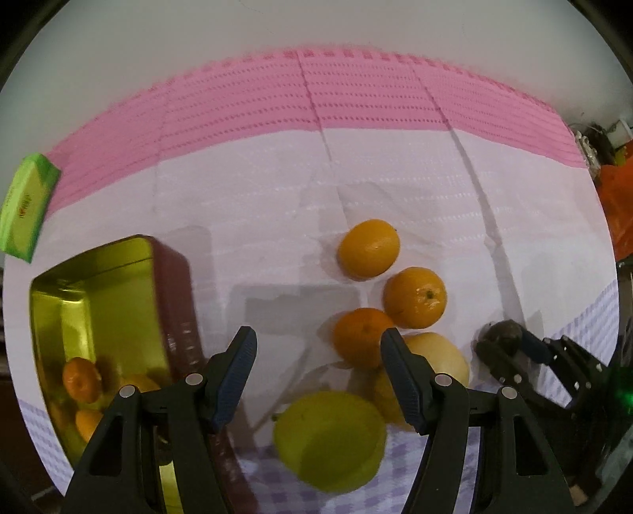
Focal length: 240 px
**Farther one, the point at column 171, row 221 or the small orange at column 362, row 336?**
The point at column 171, row 221.

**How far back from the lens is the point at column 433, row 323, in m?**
Around 0.144 metres.

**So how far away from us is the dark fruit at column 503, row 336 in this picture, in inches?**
Around 5.7 inches.

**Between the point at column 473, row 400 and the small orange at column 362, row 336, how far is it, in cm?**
Around 7.9 centimetres.

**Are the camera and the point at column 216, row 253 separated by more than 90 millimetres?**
Yes.

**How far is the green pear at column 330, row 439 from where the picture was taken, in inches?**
Around 3.9 inches.

